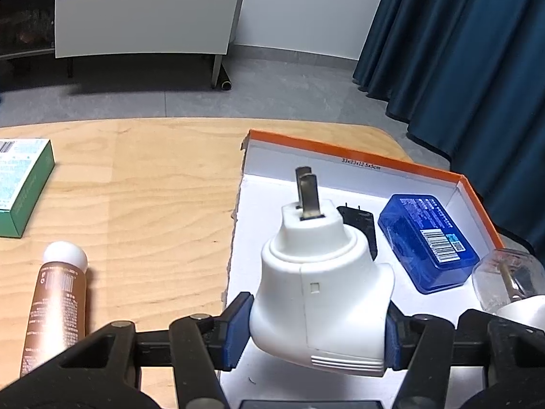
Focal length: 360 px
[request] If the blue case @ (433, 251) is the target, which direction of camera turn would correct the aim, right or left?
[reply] right
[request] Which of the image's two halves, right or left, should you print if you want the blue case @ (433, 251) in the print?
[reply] right
